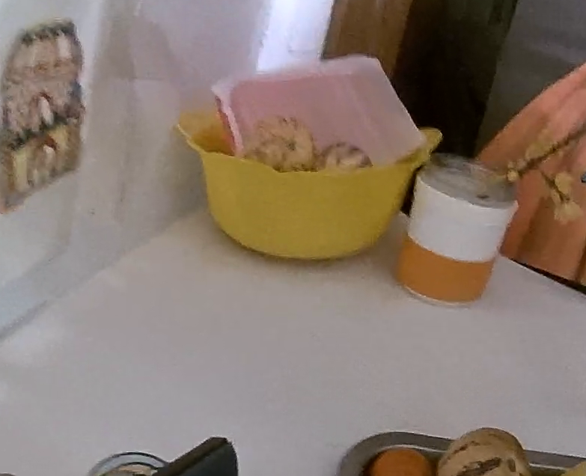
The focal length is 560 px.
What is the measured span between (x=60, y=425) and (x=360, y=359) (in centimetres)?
19.4

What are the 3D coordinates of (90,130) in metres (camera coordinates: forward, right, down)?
(0.356, -0.139, -0.074)

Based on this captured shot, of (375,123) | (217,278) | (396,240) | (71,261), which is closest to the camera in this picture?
(71,261)

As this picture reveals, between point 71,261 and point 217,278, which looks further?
point 217,278

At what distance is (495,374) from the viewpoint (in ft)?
1.17

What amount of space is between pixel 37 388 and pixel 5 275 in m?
0.07

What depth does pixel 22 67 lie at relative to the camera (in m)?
0.27

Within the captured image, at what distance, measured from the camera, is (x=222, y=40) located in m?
0.49

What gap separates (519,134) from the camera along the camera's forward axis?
2.315 ft

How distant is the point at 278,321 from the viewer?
0.38 m

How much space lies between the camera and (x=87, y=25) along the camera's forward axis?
0.32 metres

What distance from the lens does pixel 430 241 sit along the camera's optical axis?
0.42m

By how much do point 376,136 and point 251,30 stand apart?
19.1cm

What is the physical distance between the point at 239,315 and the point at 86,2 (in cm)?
23.4

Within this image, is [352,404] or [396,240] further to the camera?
[396,240]

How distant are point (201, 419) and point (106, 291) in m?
0.14

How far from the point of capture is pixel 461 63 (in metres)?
0.70

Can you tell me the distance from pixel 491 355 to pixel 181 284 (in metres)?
0.23

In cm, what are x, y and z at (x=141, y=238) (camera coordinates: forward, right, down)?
(45.8, -12.9, -0.2)

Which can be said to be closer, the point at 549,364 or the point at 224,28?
the point at 549,364

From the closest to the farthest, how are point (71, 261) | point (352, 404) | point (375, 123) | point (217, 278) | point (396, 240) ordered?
1. point (352, 404)
2. point (71, 261)
3. point (217, 278)
4. point (375, 123)
5. point (396, 240)

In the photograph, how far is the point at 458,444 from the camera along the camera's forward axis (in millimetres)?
238

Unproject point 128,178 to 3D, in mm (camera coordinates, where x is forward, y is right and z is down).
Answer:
(422, -130, -48)
